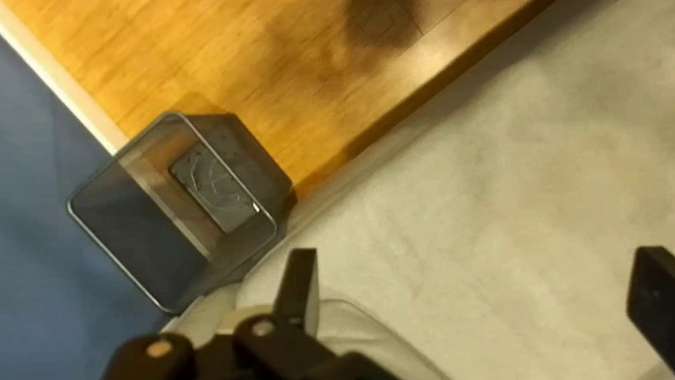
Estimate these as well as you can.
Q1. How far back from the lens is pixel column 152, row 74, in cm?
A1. 132.6 cm.

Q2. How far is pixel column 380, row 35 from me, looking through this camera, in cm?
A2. 124.5 cm.

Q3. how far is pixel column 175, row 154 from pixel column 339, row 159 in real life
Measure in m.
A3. 0.377 m.

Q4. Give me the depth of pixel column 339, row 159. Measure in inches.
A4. 51.5 in.

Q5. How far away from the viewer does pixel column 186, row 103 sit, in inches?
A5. 52.5 in.

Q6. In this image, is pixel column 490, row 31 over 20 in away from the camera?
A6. Yes.

